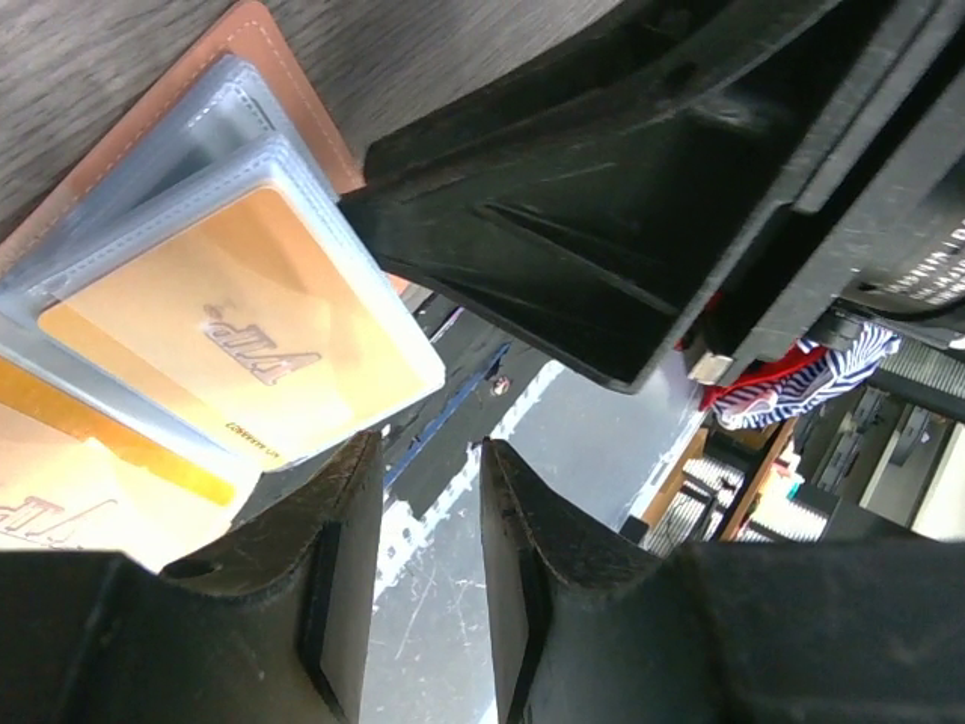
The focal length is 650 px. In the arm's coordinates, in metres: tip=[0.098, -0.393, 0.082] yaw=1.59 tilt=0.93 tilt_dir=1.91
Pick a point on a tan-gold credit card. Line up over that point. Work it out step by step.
Tan-gold credit card: at (228, 323)
Spot straight below the gripper: (321, 387)
Gap right in the image ~ -0.018 m
Gap up in the image ~ 0.026 m
Image right, in the arm's axes = (cos(yaw), sin(yaw)) = (cos(1.59), sin(1.59)) = (-0.019, 1.000)
Image up, in the arm's axes = (-sin(yaw), cos(yaw)) = (-1.000, -0.019)
Move = gap right * image right + gap up * image up = -0.018 * (-0.019, 1.000) + 0.026 * (-1.000, -0.019) = (-0.026, -0.018) m
New position = tip + move = (0.098, -0.393) + (-0.026, -0.018) = (0.072, -0.411) m
Distance to move = sqrt((-0.026)**2 + (-0.018)**2) = 0.032 m
Lined up before the move (within 0.02 m)? 0.032 >= 0.02, so no
